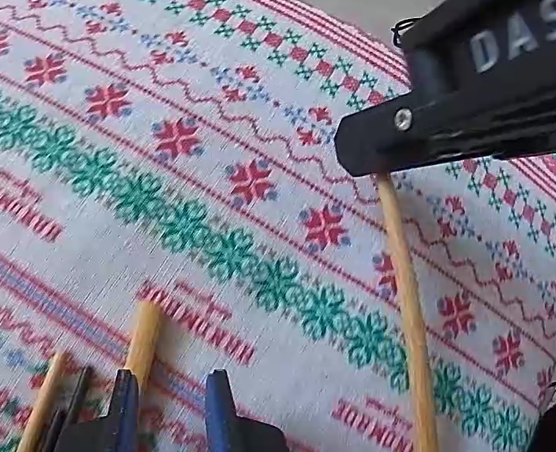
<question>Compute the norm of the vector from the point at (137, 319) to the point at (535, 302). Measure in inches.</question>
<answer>6.3 inches</answer>
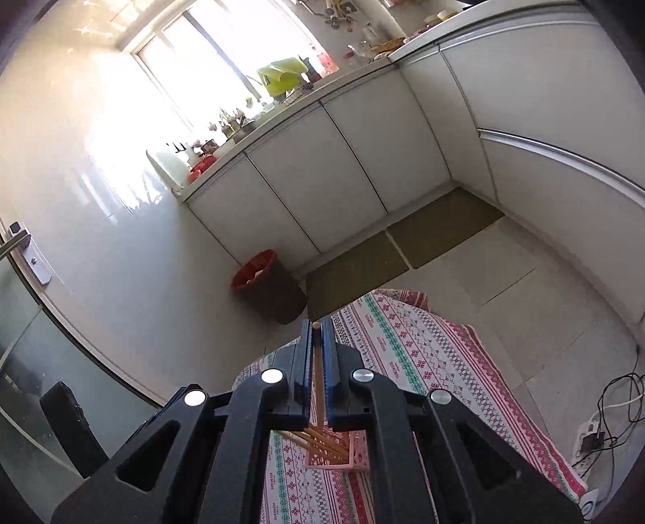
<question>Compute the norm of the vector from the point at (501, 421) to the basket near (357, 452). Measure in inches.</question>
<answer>8.8 inches</answer>
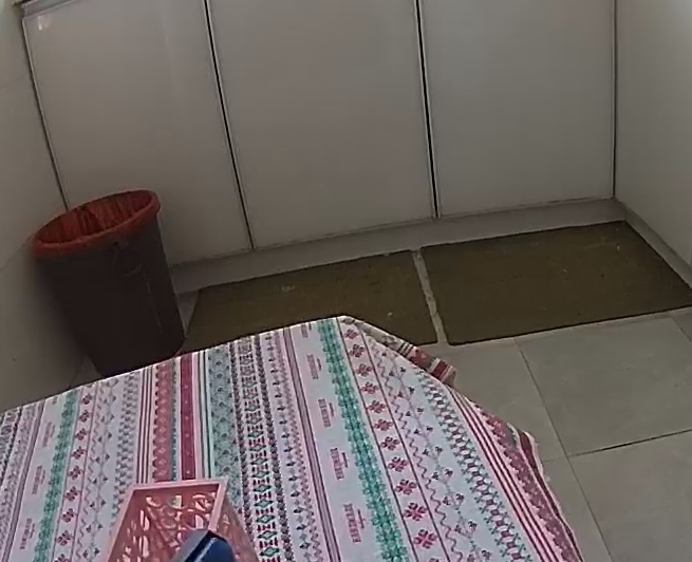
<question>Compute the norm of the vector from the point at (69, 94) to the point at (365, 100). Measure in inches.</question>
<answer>25.1 inches</answer>
